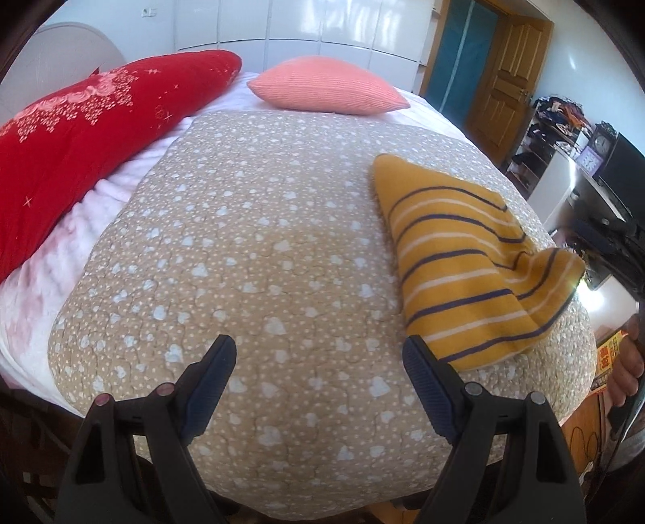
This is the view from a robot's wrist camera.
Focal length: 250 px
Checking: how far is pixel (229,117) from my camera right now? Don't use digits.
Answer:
Four hundred seventy-seven millimetres
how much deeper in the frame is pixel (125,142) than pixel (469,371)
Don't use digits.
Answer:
One hundred seventeen millimetres
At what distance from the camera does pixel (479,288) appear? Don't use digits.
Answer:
One hundred seventy-six millimetres
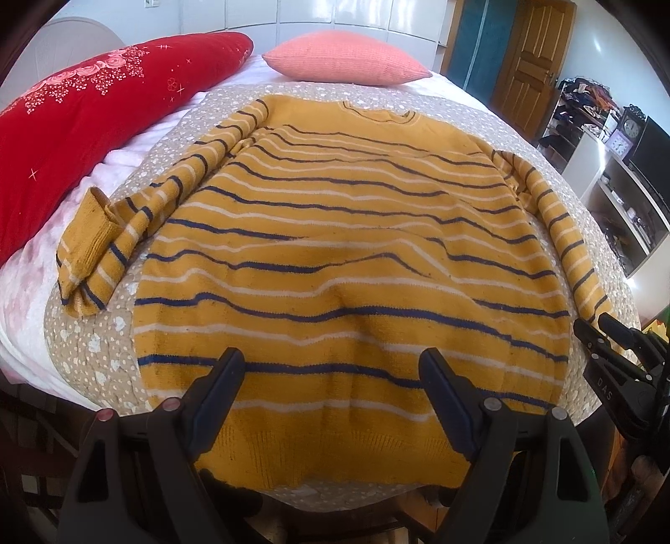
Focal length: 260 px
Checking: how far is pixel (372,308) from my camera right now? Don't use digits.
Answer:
One hundred forty-four millimetres
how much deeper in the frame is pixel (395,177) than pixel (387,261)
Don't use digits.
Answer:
Eighty-eight millimetres
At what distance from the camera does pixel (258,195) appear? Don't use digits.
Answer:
Two hundred twenty-two millimetres
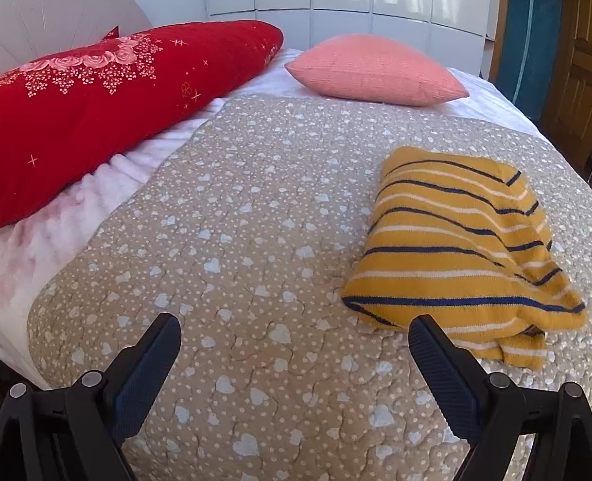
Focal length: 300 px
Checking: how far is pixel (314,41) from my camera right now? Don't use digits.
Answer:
One thousand seven hundred seventy-seven millimetres
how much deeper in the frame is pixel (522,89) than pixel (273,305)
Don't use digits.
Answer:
One thousand eight hundred twenty-five millimetres
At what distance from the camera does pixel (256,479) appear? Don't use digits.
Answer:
One hundred fifty-three millimetres
